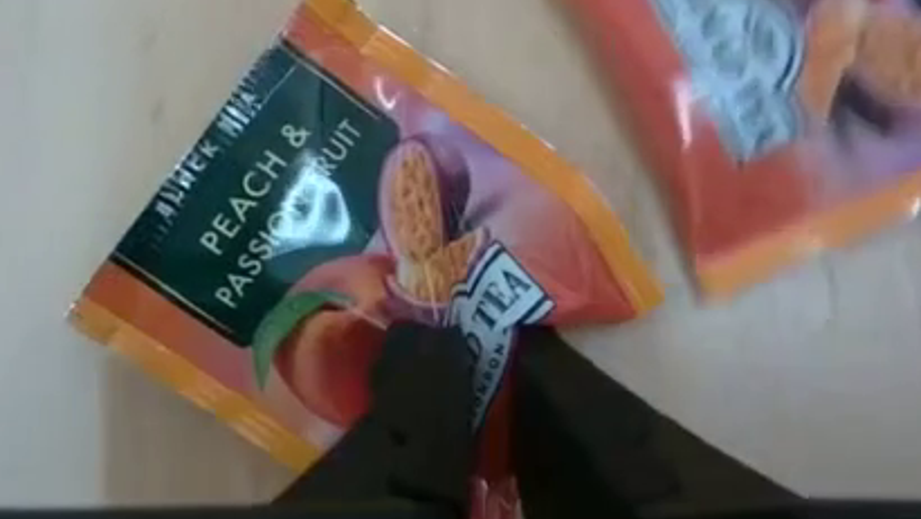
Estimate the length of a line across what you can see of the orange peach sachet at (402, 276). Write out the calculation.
Real size: about 5.6 cm
Opposite edges: (276, 458), (513, 119)
Size in the image = sqrt((513 - 276)^2 + (458 - 119)^2) = 414 px
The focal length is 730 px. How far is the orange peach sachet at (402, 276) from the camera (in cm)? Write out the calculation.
Distance from the camera = focal length * real size / size in the image = 730 * 5.6 / 414 = 9.9 cm
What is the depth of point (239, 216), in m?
0.099
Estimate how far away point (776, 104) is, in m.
0.107
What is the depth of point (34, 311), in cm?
11.7
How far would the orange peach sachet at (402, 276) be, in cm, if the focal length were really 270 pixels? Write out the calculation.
Distance from the camera = focal length * real size / size in the image = 270 * 5.6 / 414 = 3.7 cm
